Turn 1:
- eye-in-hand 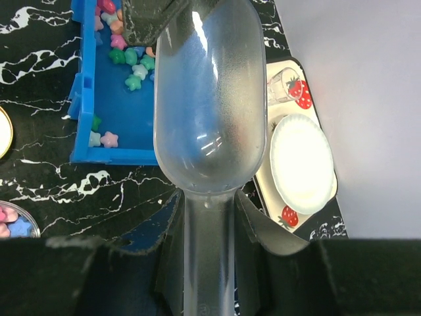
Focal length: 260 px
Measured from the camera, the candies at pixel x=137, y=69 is 0.375 meters away.
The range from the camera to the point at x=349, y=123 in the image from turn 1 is 0.583 meters.
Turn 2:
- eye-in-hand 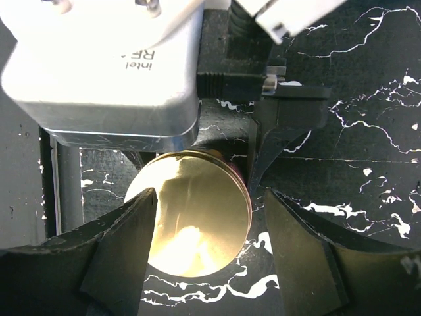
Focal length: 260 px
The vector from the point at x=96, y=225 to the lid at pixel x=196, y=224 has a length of 0.078 meters.
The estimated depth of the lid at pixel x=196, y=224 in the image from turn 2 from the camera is 0.162 meters.
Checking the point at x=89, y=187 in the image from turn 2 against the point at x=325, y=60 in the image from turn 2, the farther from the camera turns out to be the point at x=89, y=187 in the image from turn 2.
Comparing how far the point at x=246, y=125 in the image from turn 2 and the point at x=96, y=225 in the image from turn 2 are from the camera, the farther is the point at x=246, y=125 in the image from turn 2.
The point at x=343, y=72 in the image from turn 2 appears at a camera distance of 0.203 meters.
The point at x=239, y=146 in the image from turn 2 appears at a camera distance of 0.222 meters.
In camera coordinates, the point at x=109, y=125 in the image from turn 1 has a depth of 0.352 meters.
